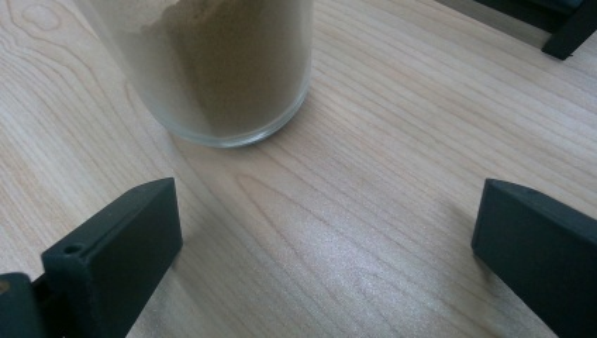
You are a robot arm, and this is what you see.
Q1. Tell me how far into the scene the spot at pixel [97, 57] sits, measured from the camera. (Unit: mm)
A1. 145 mm

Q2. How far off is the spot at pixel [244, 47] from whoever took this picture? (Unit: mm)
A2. 80 mm

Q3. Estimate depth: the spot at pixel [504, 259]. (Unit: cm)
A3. 7.7 cm

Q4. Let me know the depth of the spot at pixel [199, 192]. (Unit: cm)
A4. 11.2 cm

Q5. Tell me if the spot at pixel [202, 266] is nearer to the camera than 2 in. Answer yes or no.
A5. No

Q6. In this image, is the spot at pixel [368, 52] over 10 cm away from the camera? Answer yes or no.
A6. Yes

